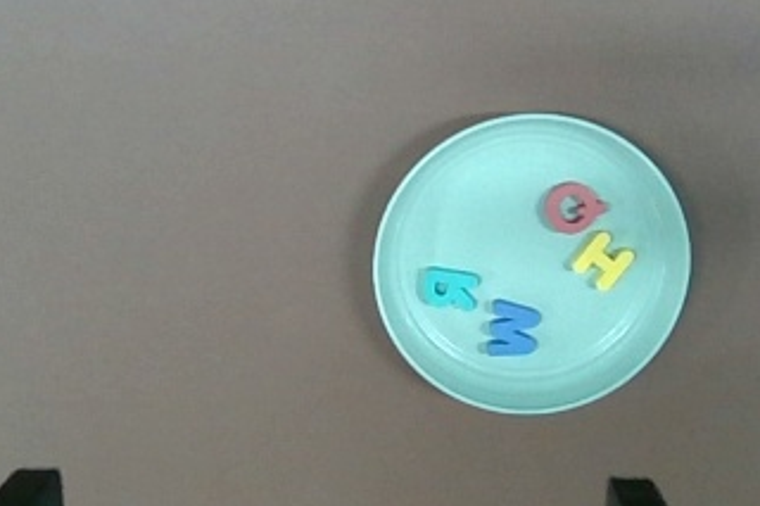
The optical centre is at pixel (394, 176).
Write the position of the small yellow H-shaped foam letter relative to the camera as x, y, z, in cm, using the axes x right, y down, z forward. (12.9, 5.1, 59.5)
